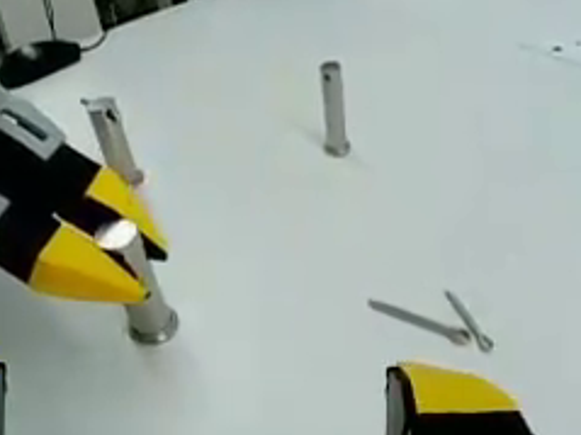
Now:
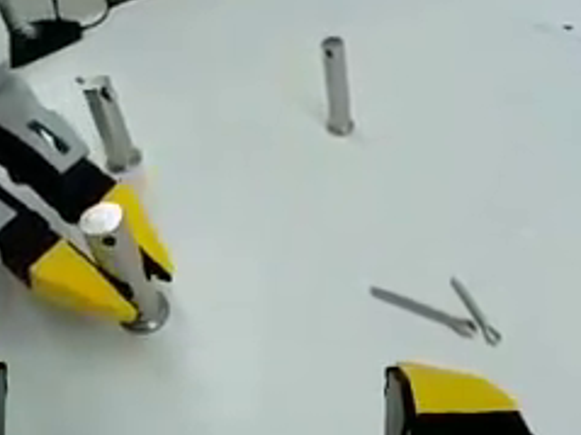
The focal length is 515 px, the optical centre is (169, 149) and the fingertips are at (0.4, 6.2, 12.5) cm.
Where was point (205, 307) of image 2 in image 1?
[204, 318]
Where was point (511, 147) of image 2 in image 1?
[501, 165]
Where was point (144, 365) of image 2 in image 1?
[143, 371]
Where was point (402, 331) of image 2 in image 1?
[397, 341]
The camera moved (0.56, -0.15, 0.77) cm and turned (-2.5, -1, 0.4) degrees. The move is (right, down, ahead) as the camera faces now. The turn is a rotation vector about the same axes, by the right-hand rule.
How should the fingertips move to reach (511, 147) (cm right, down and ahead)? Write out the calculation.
Same point in image 1: (501, 165)
Lens distortion: too large to triangulate
Depth by eye ≈ 26.5 cm
Right of the camera ≈ 20.9 cm
Down from the camera ≈ -0.2 cm
Offset = (right, down, depth) - fingertips = (20.9, -0.2, 26.5) - (0.4, 6.2, 12.5) = (20.5, -6.4, 14.0) cm
Between the fingers? no
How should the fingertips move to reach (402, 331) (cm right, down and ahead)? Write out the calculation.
Same point in image 1: (397, 341)
Lens distortion: too large to triangulate
Depth by eye ≈ 19.4 cm
Right of the camera ≈ 9.9 cm
Down from the camera ≈ 7.8 cm
Offset = (right, down, depth) - fingertips = (9.9, 7.8, 19.4) - (0.4, 6.2, 12.5) = (9.5, 1.6, 6.9) cm
Between the fingers? no
